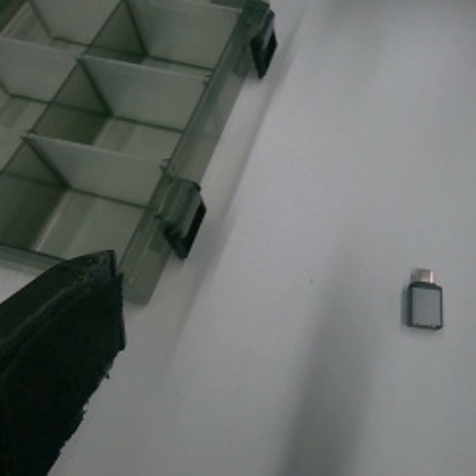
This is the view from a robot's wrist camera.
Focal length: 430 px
### Give me the width of the small dark adapter, please. Roughly is fine. Tell me briefly.
Best guess: 15 mm.

### How far back from the lens is the small dark adapter? Roughly is fine. Tell me briefly.
About 188 mm from the camera.

